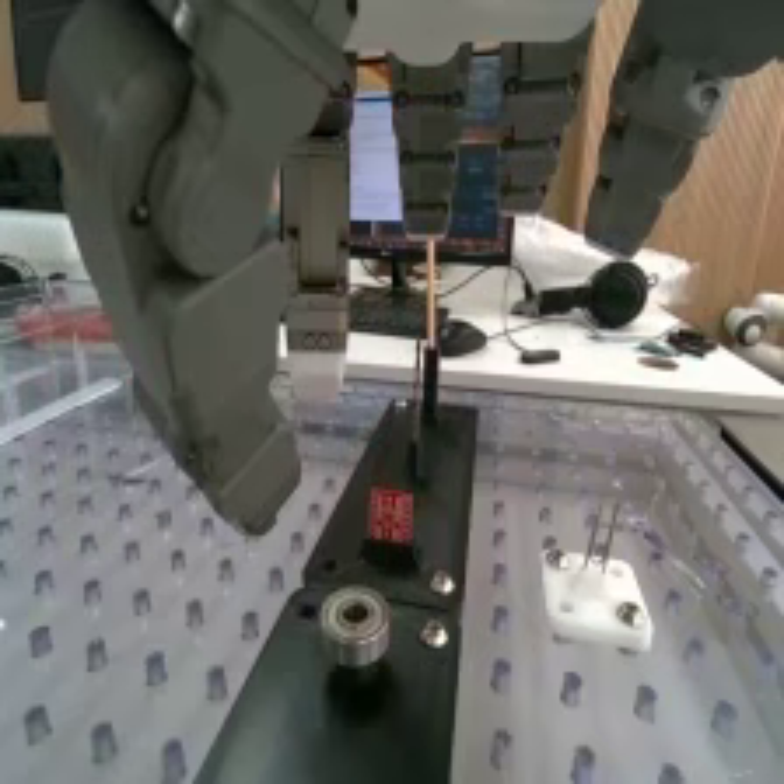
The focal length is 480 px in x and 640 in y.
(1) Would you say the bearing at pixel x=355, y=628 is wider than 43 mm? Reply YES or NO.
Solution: NO
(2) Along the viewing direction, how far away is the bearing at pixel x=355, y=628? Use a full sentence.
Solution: From where the picture was taken, the bearing at pixel x=355, y=628 is about 154 mm away.
